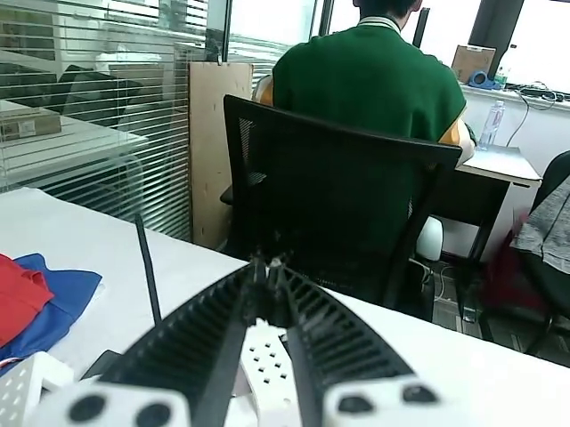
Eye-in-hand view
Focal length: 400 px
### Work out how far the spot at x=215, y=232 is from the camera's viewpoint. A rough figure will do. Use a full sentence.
The picture puts the spot at x=215, y=232 at a depth of 5 feet.

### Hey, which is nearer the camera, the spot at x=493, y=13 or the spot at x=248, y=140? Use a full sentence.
Comparing how far the spot at x=493, y=13 and the spot at x=248, y=140 are from the camera, the nearer is the spot at x=248, y=140.

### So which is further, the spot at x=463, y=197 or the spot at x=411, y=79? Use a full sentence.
When the spot at x=463, y=197 and the spot at x=411, y=79 are compared by camera distance, the farther is the spot at x=463, y=197.

